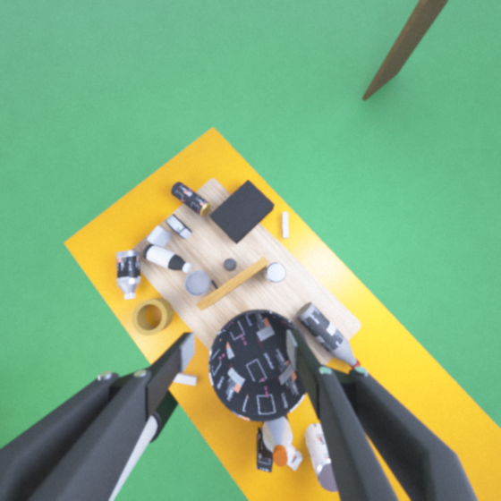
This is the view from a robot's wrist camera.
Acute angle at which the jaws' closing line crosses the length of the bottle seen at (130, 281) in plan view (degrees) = 83
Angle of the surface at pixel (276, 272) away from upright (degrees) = 90
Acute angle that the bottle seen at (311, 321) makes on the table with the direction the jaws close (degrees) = 49
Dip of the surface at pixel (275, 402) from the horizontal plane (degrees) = 81
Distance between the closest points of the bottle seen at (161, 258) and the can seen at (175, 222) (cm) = 5.4
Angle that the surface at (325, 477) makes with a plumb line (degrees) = 90
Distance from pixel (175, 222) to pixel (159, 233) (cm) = 6.4
